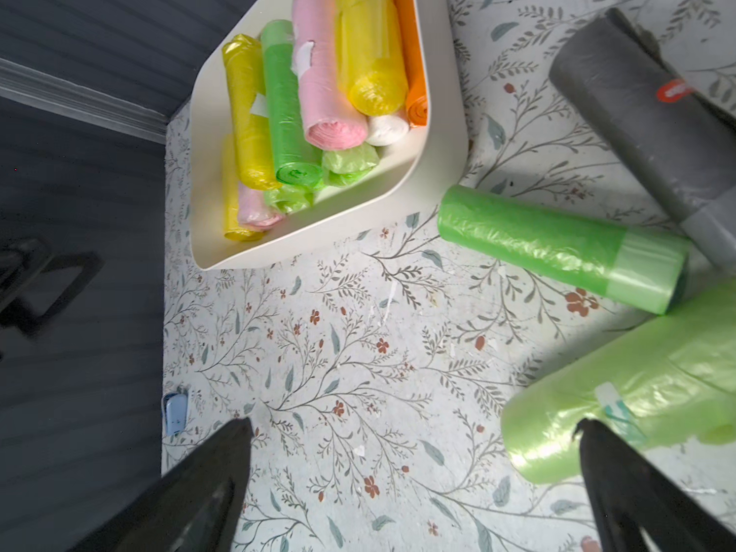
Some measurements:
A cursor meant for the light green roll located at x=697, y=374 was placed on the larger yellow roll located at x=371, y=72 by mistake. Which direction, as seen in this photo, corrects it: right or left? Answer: right
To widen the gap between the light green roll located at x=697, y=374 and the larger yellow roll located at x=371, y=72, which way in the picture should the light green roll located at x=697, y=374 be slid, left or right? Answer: right
